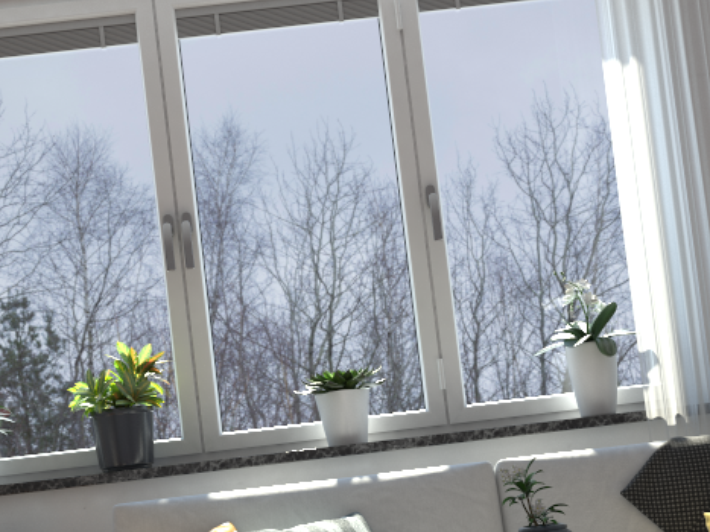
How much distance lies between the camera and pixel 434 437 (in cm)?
388

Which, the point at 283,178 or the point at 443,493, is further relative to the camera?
the point at 283,178

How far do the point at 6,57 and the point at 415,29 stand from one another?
50.5 inches

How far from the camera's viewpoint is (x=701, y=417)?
3884 millimetres

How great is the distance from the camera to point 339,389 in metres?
3.96

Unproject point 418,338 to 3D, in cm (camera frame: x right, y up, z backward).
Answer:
(20, -22, -419)

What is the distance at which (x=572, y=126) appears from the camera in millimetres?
4331

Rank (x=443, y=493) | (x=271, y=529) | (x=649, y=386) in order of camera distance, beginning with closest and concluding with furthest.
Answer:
(x=271, y=529)
(x=443, y=493)
(x=649, y=386)

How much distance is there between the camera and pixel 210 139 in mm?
4298

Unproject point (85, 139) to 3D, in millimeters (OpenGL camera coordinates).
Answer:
(-845, 395, -4287)

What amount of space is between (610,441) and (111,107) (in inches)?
73.1

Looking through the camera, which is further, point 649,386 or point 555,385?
point 555,385

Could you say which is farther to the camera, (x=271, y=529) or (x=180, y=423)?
(x=180, y=423)

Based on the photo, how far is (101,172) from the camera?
14.0 ft

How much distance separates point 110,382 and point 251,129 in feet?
3.10

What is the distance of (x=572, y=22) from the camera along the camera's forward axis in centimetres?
438

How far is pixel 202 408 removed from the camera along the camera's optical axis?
4127 millimetres

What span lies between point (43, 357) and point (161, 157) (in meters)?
0.72

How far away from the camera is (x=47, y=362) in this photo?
4.17 metres

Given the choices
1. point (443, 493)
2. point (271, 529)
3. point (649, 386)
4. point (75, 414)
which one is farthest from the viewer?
point (75, 414)

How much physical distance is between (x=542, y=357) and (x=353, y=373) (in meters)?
0.64

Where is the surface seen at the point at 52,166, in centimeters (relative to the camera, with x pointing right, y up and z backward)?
(-95, 31, -427)

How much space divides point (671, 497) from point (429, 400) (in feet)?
2.95
